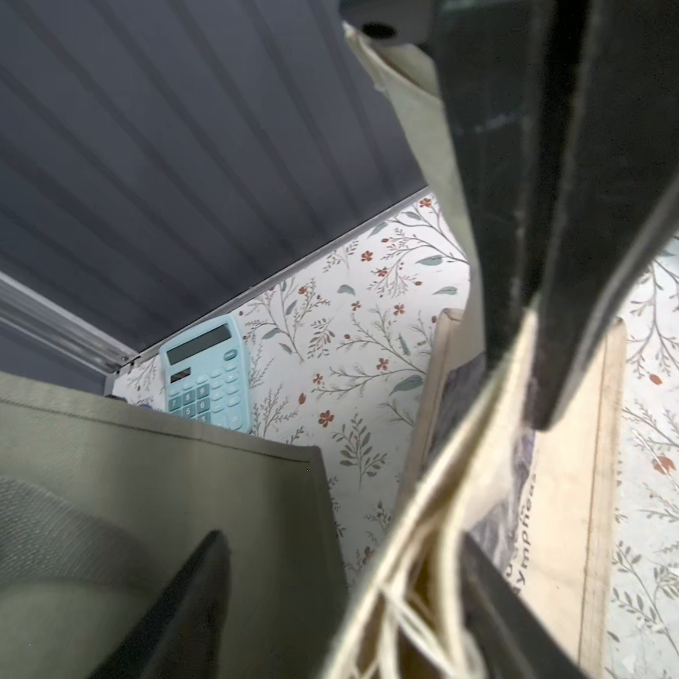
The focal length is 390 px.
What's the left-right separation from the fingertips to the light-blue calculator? Left: 162 millimetres
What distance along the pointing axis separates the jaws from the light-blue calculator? About 355 millimetres
